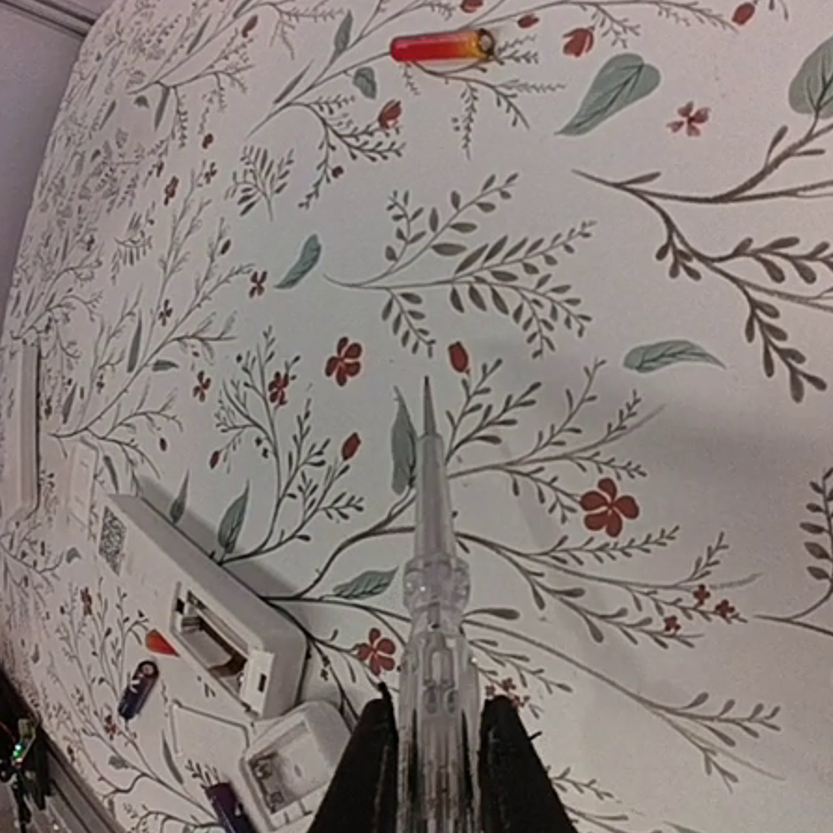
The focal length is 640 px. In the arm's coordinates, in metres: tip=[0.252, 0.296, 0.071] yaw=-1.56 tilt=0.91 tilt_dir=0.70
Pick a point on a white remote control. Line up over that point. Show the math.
White remote control: pixel (189, 606)
Where the gripper would land: (605, 654)
Offset right in the image ≈ -0.163 m
Offset up in the image ≈ 0.002 m
Image right, in the arm's axes = (cos(yaw), sin(yaw)) = (cos(-1.56), sin(-1.56)) = (0.011, -1.000)
Image up, in the arm's axes = (-sin(yaw), cos(yaw)) = (1.000, 0.011)
Move = offset right × image right + offset up × image up = -0.163 × (0.011, -1.000) + 0.002 × (1.000, 0.011) = (0.000, 0.163) m
Goal = tip + move = (0.252, 0.296) + (0.000, 0.163) = (0.252, 0.459) m
Length of the move = √(0.000² + 0.163²) = 0.163 m
Lined up before the move (within 0.02 m)? 0.163 ≥ 0.02, so no
